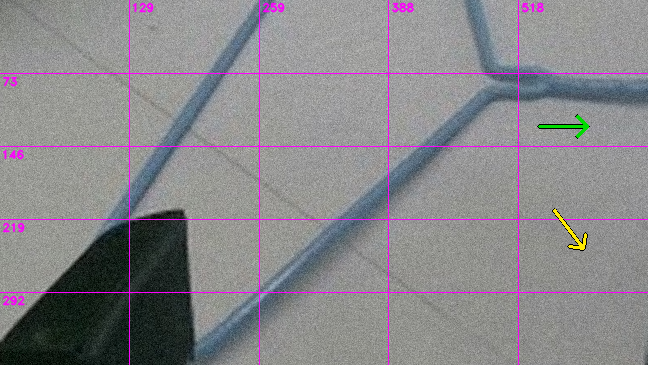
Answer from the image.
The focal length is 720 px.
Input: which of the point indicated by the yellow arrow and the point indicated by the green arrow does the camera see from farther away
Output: point indicated by the green arrow
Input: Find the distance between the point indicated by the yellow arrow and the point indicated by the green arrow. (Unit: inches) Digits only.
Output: 1.9
